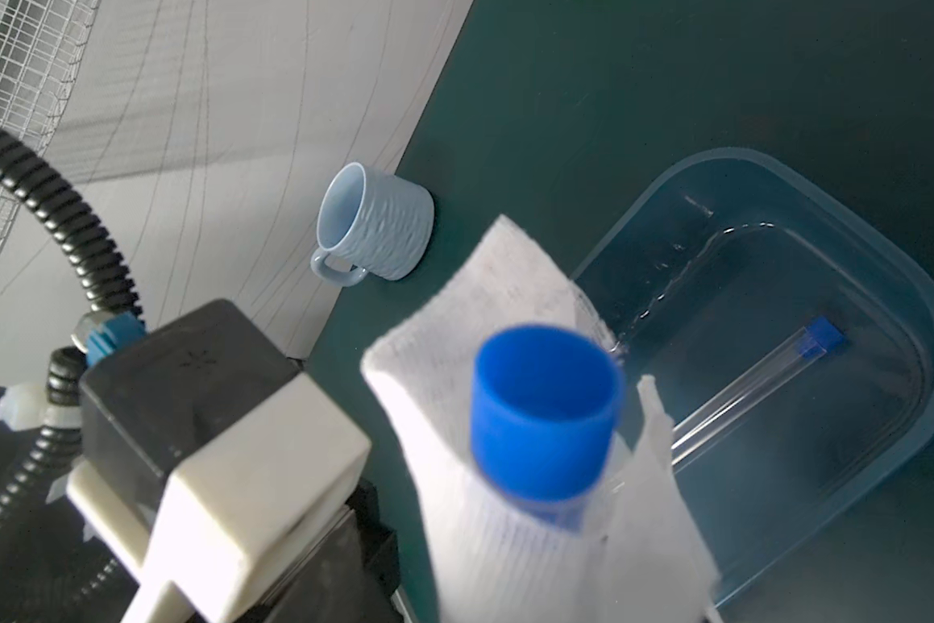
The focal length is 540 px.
Should the robot move its gripper left or right to get away from the test tube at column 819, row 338? Answer: Left
Horizontally in the frame, is the blue tray at column 733, row 251 to the right or left of the hand? Answer: Right
